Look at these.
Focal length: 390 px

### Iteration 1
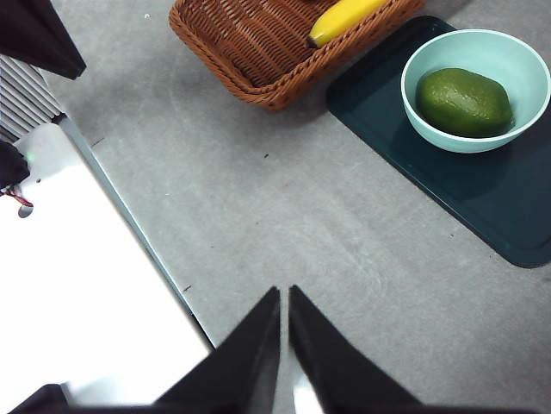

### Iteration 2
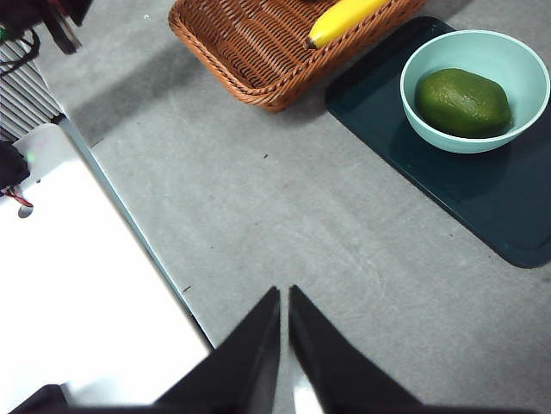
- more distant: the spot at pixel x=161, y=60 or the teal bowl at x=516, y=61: The spot at pixel x=161, y=60
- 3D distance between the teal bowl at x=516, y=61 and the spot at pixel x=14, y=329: 55 cm
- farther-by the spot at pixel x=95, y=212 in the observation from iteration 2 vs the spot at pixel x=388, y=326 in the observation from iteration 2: 10 cm
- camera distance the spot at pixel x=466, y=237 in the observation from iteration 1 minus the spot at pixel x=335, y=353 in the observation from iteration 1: 27 cm
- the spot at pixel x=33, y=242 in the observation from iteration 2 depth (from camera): 43 cm
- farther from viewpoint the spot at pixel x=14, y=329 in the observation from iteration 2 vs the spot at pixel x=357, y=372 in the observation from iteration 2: The spot at pixel x=14, y=329 in the observation from iteration 2
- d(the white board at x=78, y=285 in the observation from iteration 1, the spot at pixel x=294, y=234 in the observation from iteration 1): 23 cm
